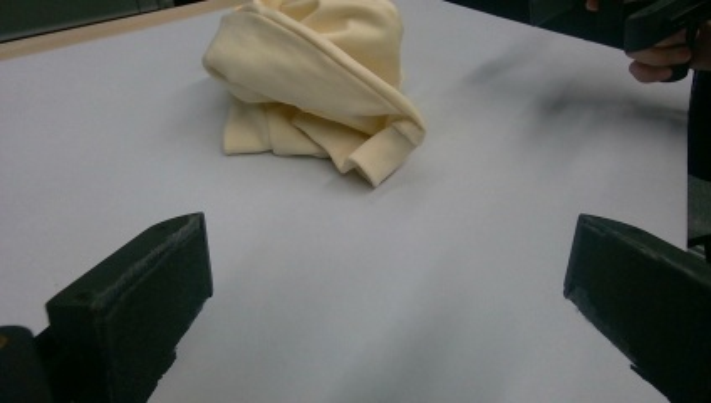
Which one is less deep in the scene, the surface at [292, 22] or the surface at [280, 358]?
That would be the surface at [280, 358].
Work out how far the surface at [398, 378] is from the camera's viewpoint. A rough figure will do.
Its depth is about 16 cm.
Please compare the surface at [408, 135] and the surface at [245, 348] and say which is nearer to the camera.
The surface at [245, 348], I think.
